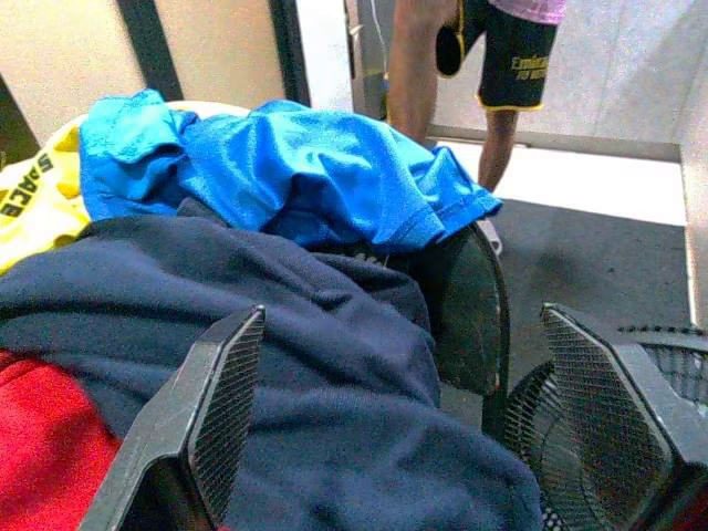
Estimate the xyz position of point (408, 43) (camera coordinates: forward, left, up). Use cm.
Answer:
(85.7, -11.0, 41.3)

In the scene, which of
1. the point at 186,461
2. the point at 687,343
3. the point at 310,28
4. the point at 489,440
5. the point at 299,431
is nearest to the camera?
the point at 186,461

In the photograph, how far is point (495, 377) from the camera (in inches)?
14.98

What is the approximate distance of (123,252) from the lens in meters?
0.254

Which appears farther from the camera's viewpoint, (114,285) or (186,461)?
(114,285)

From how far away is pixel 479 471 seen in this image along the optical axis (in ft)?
0.757

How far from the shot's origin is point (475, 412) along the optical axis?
0.401m

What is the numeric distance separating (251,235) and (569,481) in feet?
1.373

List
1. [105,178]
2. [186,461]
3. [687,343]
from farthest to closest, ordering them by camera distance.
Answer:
[687,343], [105,178], [186,461]

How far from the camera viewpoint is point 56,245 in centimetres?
32.2

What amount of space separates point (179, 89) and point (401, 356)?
801mm

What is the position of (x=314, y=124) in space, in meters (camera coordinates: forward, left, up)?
(0.326, 0.027, 0.098)

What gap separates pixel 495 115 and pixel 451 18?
1.328ft

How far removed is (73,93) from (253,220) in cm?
62.3

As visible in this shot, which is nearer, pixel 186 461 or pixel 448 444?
pixel 186 461

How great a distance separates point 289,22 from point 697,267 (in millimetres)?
1228

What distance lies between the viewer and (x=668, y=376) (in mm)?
379

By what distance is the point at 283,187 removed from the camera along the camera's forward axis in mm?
283

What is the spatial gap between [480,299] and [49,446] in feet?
0.998

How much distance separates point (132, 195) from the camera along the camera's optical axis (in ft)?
0.978

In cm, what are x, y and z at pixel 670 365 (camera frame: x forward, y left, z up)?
(37.6, -27.1, -9.0)

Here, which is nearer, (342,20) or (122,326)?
(122,326)

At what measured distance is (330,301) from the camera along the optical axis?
23.3 cm
